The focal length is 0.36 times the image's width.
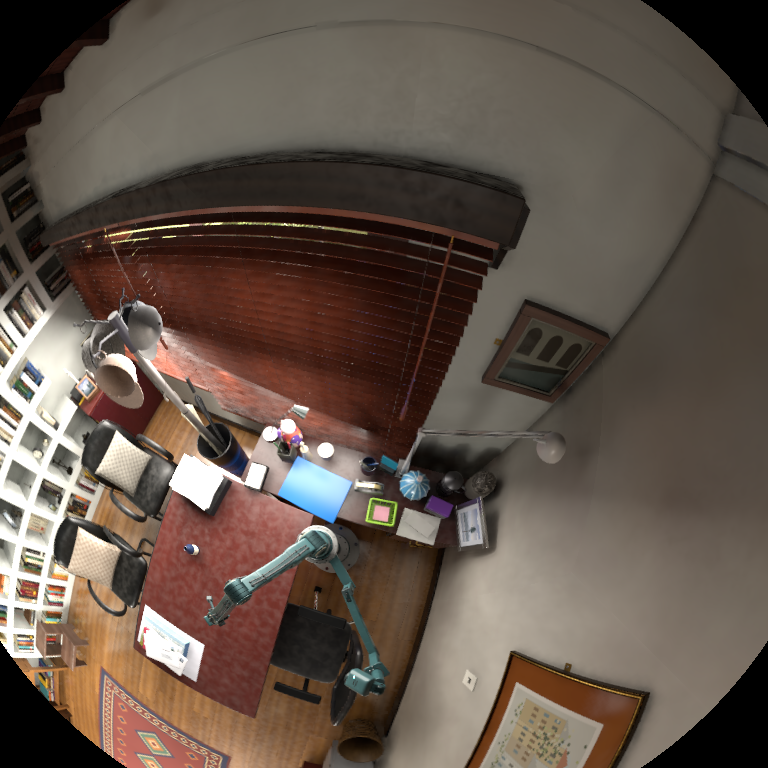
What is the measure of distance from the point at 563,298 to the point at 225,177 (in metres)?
0.90

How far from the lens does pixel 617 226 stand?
414mm

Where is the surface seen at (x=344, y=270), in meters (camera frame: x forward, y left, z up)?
(0.661, 0.100, 0.287)

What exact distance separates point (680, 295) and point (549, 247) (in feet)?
1.22

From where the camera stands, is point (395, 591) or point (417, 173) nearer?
point (417, 173)

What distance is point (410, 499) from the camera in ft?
4.31

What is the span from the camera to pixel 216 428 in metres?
1.68

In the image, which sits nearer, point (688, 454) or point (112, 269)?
point (688, 454)

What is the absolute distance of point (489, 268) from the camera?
25.05 inches

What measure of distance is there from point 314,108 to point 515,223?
509mm

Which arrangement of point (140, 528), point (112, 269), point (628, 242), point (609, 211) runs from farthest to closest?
point (140, 528) > point (112, 269) > point (628, 242) > point (609, 211)

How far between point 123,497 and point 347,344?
277.0cm

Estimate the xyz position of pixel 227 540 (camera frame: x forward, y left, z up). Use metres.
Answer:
(1.128, 0.812, -0.812)

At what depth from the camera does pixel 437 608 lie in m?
1.37

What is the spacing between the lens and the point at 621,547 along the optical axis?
15.71 inches

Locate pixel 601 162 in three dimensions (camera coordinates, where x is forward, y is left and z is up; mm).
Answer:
(321, -458, 466)

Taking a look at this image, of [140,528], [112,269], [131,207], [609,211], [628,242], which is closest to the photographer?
[609,211]

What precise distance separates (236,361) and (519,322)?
1161mm

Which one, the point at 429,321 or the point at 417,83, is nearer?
the point at 417,83

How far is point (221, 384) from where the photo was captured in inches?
57.25

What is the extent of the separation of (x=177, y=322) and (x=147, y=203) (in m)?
0.69

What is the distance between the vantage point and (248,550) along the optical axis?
112.0 cm

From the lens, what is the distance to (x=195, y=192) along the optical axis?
0.47 metres
